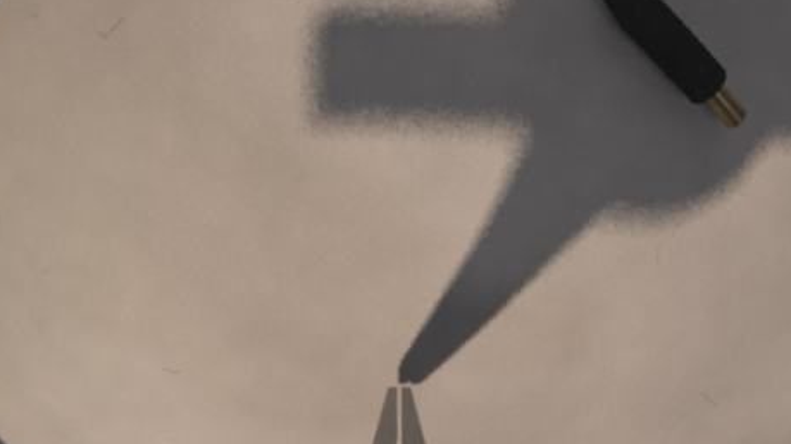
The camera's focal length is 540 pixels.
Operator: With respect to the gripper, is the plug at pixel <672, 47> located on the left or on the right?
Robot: Easy: right.
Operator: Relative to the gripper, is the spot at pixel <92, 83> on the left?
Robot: yes
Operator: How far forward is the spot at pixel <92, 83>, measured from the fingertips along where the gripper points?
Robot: Around 7 millimetres to go.
